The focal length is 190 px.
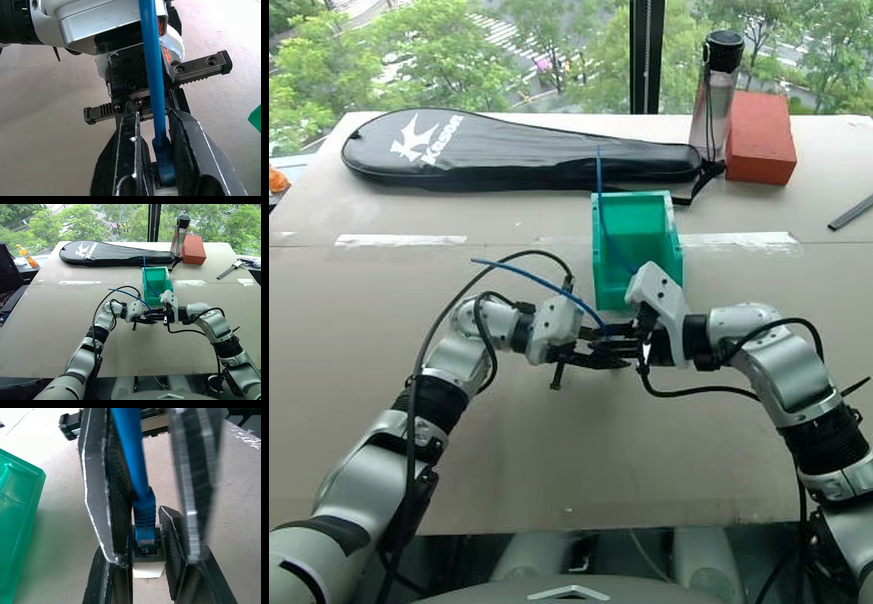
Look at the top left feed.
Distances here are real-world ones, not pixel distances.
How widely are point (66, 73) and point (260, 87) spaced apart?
227 millimetres

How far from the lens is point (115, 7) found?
74 millimetres

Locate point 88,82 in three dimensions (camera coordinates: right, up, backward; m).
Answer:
(-0.051, 0.019, -0.238)

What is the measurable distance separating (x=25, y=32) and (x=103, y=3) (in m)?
0.124

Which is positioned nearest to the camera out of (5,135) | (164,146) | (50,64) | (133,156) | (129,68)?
(133,156)

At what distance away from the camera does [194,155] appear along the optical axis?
0.061 m

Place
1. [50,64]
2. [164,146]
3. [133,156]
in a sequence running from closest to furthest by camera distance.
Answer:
[133,156], [164,146], [50,64]

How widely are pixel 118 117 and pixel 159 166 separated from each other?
0.172 ft

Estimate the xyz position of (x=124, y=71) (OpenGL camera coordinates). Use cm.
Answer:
(-0.3, 1.6, -12.0)

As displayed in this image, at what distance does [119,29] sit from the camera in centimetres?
7.8

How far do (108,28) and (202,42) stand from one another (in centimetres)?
20.8

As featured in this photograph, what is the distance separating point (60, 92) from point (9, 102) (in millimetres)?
68

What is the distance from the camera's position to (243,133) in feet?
0.528

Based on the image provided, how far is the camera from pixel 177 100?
125 mm

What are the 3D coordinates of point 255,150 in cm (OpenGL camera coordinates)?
(9.8, -4.1, -15.0)

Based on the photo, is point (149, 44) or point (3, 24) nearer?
point (149, 44)

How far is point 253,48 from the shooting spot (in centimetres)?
22.7

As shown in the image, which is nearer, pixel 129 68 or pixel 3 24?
pixel 129 68

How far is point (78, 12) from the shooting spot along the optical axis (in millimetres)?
77

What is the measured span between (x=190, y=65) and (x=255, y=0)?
10.26 inches

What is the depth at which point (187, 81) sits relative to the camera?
0.415ft

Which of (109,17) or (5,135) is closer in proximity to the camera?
(109,17)

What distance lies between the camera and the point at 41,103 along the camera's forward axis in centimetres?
23.1
